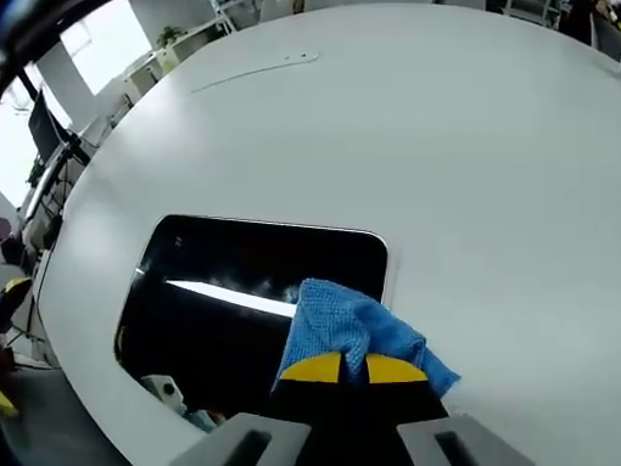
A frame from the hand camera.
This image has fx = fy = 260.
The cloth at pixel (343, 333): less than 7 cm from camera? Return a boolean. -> False
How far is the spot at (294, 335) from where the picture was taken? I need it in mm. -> 120 mm
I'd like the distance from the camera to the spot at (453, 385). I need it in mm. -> 107 mm
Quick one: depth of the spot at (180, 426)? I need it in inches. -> 5.2 in
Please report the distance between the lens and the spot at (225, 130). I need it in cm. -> 29.6 cm
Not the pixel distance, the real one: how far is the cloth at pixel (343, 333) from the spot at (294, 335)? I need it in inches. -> 1.1 in
